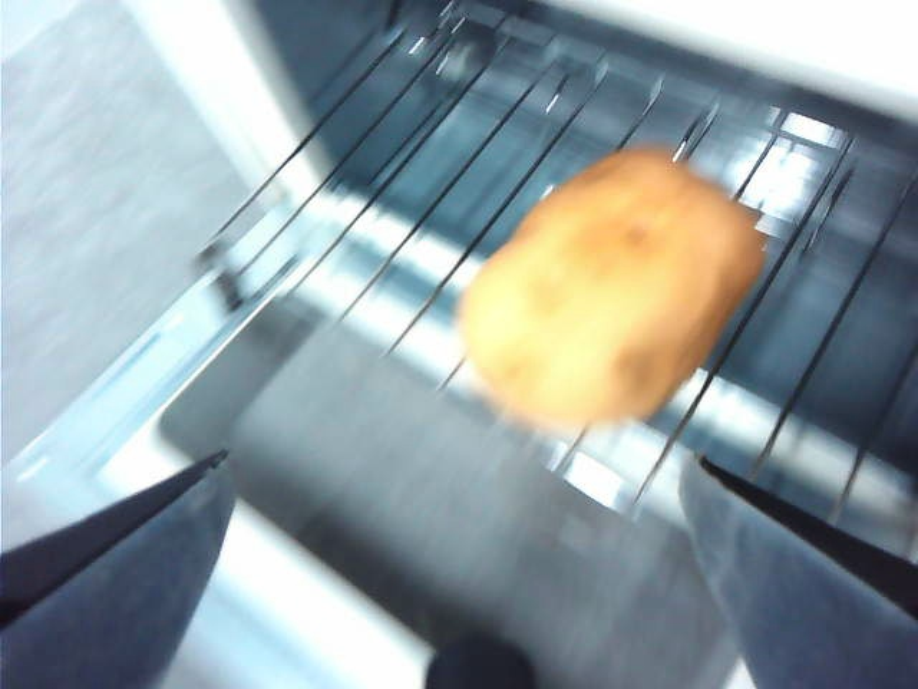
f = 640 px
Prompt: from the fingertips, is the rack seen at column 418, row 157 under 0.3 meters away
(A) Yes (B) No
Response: A

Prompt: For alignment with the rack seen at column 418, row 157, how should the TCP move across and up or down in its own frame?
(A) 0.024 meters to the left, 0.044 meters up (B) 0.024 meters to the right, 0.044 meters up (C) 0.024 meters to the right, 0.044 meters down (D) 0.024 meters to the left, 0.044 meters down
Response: A

